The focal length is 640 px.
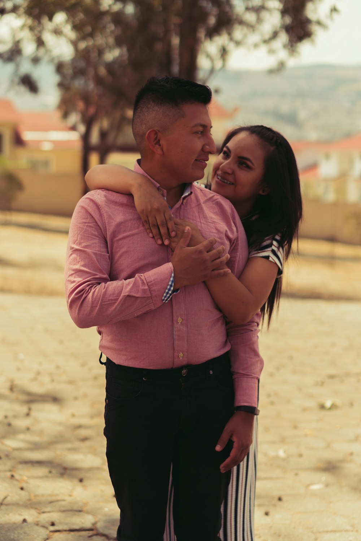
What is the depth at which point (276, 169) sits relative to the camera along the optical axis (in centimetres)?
260

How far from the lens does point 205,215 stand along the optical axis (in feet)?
7.87

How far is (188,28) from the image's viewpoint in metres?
12.8

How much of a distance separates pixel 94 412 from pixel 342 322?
18.6ft

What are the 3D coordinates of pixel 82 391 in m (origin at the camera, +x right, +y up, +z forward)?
(-0.91, -1.13, 6.00)

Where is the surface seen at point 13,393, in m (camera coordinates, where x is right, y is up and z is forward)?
(-1.52, -1.12, 5.82)

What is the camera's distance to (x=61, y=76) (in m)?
24.1

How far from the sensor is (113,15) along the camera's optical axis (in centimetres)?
1323

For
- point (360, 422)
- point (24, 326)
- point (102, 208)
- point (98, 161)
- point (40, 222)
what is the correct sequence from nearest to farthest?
point (102, 208) < point (360, 422) < point (24, 326) < point (40, 222) < point (98, 161)

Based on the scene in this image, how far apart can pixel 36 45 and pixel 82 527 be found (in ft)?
31.7

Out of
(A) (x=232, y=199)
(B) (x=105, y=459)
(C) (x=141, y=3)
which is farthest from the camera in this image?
(C) (x=141, y=3)

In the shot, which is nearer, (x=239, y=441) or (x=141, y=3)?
(x=239, y=441)

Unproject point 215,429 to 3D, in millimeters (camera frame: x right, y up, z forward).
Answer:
(131, -590, 2385)

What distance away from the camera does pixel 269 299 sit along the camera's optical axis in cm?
282

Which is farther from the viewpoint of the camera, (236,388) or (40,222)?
(40,222)

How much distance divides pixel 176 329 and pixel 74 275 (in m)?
0.40

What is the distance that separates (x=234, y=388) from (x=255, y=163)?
91 centimetres

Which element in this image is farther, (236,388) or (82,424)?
(82,424)

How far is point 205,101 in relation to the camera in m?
2.29

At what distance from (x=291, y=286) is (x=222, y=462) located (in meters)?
12.0

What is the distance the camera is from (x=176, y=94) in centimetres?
223

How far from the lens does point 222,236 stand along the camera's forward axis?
2.37 metres

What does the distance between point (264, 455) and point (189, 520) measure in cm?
241
